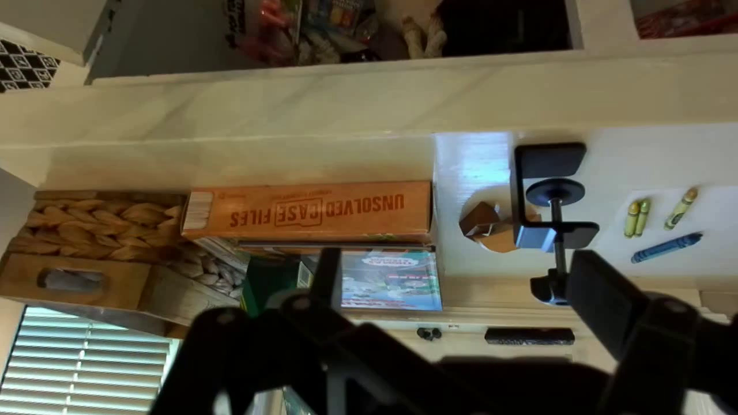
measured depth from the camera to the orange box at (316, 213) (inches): 15.9
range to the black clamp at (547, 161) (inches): 13.1
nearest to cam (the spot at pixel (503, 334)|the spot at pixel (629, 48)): spot at pixel (629, 48)
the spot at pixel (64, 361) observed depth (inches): 31.1
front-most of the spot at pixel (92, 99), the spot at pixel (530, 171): spot at pixel (530, 171)
